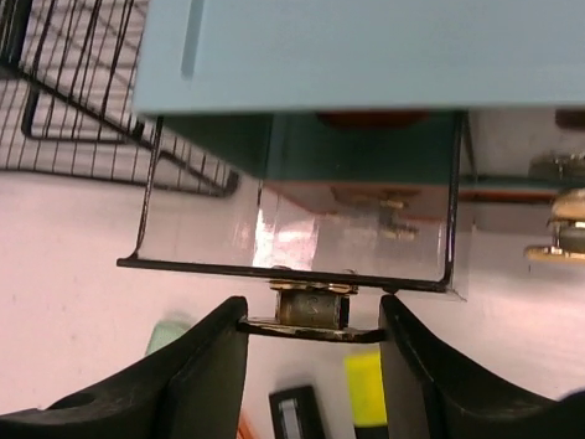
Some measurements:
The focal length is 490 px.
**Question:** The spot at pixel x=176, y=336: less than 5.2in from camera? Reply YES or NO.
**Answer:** NO

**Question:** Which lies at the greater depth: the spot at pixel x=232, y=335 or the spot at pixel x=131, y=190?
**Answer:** the spot at pixel x=131, y=190

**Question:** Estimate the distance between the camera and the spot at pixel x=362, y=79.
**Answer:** 4.2in

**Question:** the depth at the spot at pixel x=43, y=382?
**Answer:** 12.3in

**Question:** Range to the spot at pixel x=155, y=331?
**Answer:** 10.8in

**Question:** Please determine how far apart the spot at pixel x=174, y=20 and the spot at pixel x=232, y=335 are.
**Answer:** 3.1in

